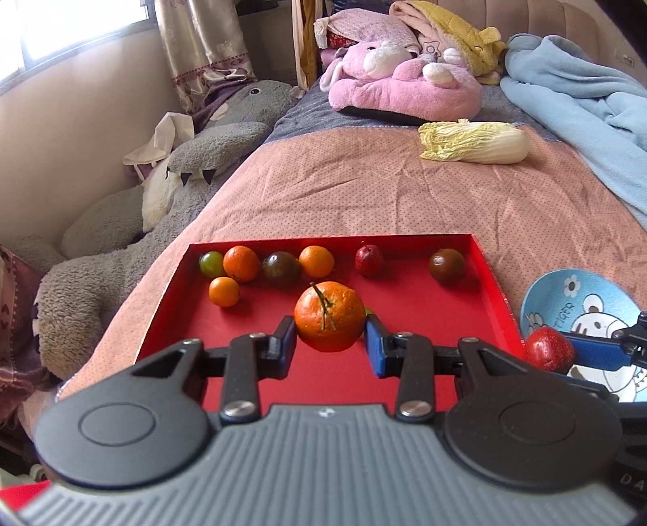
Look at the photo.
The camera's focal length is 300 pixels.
(1) In the picture, is moving to the green tomato near (212, 269) from the centre a move away from or towards the right edge? Return JSON.
Solution: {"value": "away from"}
(2) If the smaller orange near (241, 264) and the red fruit near (369, 260) were packed into a tray keeping their left-to-right order from the photo, which end would the smaller orange near (241, 264) go in, left or right? Return JSON.
Solution: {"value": "left"}
(3) Would nudging the red fruit near (369, 260) leftward in the camera's view give it more room from the green tomato near (212, 269)? Return JSON.
Solution: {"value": "no"}
